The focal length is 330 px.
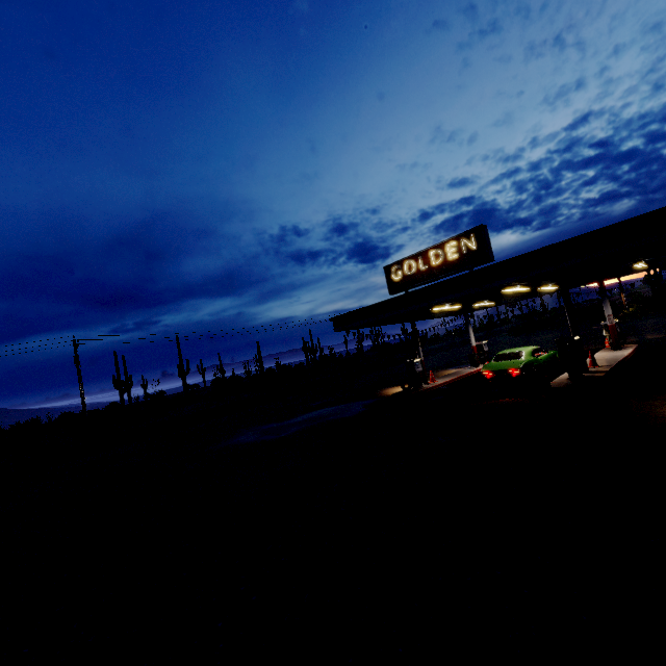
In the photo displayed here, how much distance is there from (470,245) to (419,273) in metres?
2.72

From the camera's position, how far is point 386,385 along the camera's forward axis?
22188mm

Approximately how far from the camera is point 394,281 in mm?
17250

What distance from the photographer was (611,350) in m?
17.8

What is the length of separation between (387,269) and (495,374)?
7.37 meters

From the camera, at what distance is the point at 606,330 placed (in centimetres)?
1783

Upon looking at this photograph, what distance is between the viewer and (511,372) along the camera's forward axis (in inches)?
531

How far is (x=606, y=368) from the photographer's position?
13.1m

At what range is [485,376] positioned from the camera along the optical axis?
46.7ft

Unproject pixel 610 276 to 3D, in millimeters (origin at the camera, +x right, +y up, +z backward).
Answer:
(16136, 3300, -19375)

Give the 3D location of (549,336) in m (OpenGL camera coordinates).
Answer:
(21.81, -0.37, -33.47)

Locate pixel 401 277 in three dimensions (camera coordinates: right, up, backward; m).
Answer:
(3.47, 2.83, -16.94)

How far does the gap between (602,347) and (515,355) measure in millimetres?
11691

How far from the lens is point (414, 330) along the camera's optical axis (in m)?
18.6

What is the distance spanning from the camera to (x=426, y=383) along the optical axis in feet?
60.4
